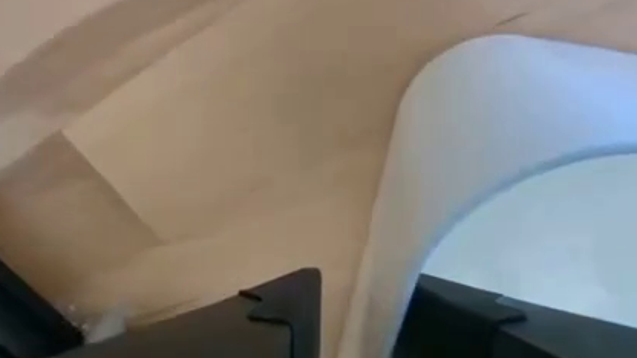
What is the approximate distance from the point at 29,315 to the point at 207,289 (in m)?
0.063

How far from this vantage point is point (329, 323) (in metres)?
0.173

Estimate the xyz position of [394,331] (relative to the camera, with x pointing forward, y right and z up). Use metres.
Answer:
(0.087, 0.013, -0.027)

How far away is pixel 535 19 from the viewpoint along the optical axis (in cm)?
12.4

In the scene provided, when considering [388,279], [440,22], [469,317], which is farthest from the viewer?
[440,22]

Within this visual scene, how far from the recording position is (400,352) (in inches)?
3.37

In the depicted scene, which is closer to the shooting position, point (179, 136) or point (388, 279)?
point (388, 279)

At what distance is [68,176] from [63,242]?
26 millimetres

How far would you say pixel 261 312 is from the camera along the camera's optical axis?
0.070m

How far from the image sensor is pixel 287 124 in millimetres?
138

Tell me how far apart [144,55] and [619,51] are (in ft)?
0.393

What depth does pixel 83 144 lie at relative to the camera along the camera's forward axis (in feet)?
0.465

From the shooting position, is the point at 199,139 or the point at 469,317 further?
the point at 199,139

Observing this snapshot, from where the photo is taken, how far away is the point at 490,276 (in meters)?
0.152

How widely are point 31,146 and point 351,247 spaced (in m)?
0.101

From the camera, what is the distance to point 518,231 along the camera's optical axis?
144 millimetres

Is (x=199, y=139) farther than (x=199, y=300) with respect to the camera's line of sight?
No

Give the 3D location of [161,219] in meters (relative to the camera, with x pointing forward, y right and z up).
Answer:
(0.154, -0.050, -0.013)

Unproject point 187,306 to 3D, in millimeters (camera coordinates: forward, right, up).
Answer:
(172, -47, -45)

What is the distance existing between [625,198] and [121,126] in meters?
0.142

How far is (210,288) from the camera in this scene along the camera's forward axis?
6.59 inches

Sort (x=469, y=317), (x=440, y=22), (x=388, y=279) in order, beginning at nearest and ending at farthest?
(x=469, y=317), (x=388, y=279), (x=440, y=22)

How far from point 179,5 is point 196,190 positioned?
0.053 m
